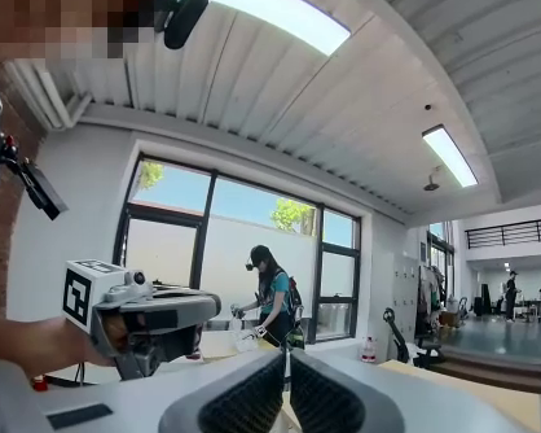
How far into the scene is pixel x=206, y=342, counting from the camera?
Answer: 1.39 m
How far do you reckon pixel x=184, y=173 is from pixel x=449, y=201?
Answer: 4.41 m
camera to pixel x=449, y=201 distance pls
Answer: 2.88 m
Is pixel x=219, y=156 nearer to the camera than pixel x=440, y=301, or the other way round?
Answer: pixel x=219, y=156
